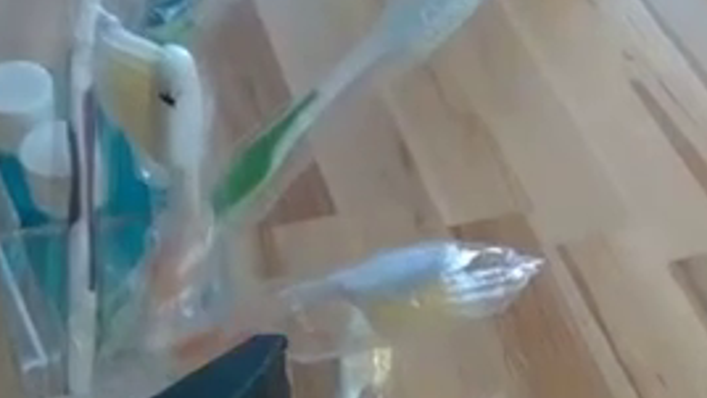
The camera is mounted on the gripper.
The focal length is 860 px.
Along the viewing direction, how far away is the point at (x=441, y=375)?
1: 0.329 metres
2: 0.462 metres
1: 0.329 metres
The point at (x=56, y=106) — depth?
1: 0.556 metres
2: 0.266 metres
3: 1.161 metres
2: 0.266 metres
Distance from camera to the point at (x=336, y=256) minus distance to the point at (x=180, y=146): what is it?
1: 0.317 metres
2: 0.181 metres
2: 0.181 metres
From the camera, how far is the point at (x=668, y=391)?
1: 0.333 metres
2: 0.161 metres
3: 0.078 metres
1: 0.333 metres
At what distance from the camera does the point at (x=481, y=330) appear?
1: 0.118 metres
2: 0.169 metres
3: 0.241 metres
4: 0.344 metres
4: 0.344 metres
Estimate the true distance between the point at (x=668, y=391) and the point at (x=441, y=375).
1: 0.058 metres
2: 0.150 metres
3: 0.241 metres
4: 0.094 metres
4: 0.094 metres
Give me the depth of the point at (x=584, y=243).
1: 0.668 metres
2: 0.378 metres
2: 0.378 metres
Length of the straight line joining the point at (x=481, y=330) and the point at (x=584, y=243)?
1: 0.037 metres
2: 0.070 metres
2: 0.070 metres
